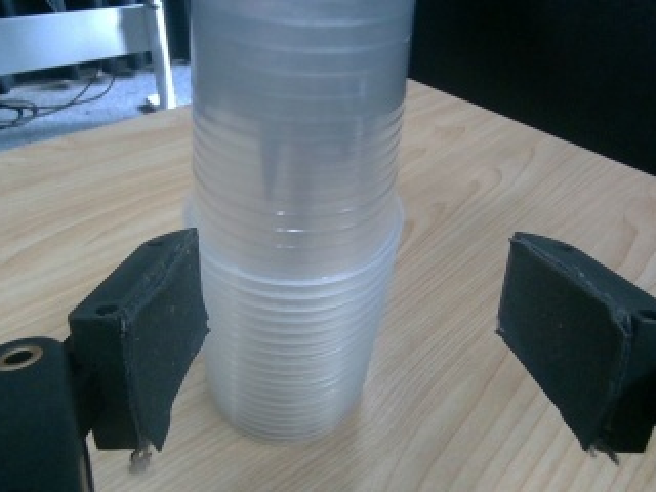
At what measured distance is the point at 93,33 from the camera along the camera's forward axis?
1.41m

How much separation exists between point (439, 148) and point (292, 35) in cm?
31.9

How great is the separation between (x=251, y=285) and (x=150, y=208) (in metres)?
0.19

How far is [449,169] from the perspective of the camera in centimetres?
36.3

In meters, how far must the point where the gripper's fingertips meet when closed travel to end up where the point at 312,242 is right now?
0.01

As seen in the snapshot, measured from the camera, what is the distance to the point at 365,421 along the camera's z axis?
19.0 centimetres

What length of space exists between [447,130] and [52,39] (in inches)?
56.62

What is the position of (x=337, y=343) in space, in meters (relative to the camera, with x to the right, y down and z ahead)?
(0.003, 0.032, 0.148)

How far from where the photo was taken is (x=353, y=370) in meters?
0.17

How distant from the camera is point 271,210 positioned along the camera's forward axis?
116mm

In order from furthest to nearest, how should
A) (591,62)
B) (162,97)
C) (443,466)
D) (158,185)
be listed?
(162,97) > (591,62) > (158,185) > (443,466)

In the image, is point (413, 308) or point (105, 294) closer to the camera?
point (105, 294)

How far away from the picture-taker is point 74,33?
4.494 feet

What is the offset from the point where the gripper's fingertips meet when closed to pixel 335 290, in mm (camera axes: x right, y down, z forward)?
(-4, 6, 17)

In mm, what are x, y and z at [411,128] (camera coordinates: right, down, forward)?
(77, -110, 418)

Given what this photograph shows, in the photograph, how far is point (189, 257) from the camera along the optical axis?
0.294 ft

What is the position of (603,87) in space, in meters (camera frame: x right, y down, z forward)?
(0.642, -0.371, 1.054)

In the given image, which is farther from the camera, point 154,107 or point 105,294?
point 154,107

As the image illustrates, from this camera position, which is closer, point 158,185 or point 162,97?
point 158,185

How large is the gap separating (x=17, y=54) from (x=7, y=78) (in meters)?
0.54

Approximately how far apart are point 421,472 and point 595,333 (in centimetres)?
12.5

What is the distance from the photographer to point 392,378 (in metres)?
0.21

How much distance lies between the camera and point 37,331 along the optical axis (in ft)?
0.68

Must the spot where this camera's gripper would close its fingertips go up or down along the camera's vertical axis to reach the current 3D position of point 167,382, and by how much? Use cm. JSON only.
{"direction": "down", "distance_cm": 1.8}

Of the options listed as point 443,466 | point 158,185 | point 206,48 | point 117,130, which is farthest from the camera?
point 117,130

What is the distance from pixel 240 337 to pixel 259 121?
0.07 m

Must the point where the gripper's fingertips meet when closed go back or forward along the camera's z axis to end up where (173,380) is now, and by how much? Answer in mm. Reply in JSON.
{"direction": "back", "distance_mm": 33}
